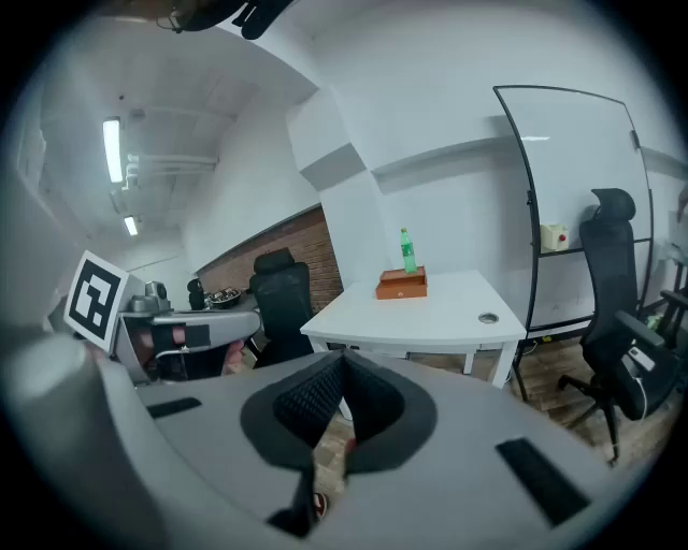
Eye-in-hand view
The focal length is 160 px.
Please tell me the depth of point column 338, row 174 as seen from the camera. (Unit: cm) Answer: 96.7 cm
Please tell me the depth of point column 383, row 388 as seen from the camera. (Unit: cm) Answer: 6.9 cm
Please tell me the depth of point column 353, row 292 as seen from the camera. (Unit: cm) Answer: 97.0 cm
